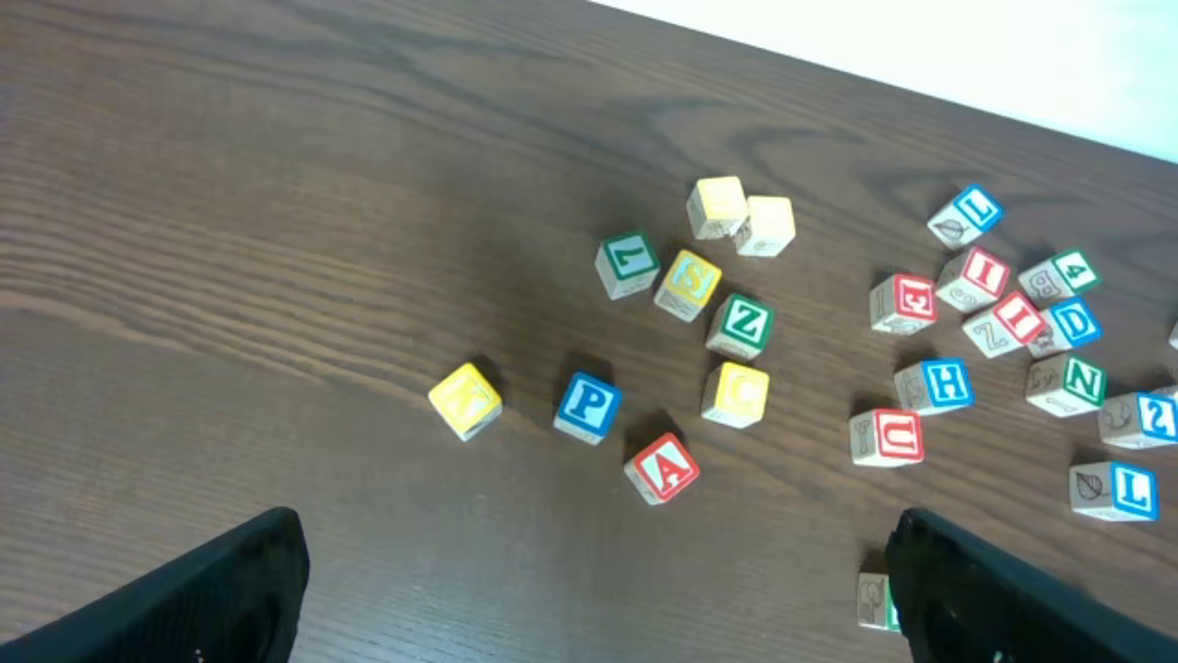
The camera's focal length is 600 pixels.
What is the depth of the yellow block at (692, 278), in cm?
38.7
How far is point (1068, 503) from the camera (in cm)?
39.6
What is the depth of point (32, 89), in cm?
40.0
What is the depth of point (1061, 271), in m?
0.42
